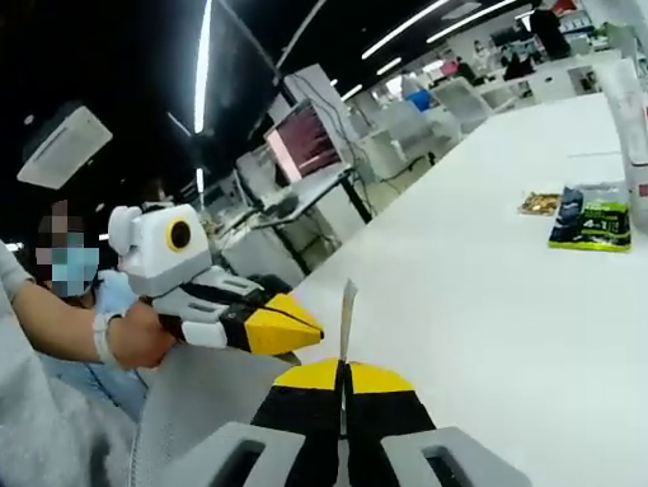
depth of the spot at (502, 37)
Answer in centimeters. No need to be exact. Relative to the camera, the spot at (502, 37) sits at a depth of 313 cm.
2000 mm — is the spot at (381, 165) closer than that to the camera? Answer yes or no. No
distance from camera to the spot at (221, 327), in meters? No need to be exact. The spot at (221, 327) has a depth from the camera of 0.16 m.
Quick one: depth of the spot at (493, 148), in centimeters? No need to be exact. The camera is separated from the spot at (493, 148) by 60 cm.
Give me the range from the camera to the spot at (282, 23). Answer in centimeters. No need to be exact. The spot at (282, 23) appears at a camera distance of 250 cm.
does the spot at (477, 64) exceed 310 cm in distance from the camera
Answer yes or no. Yes
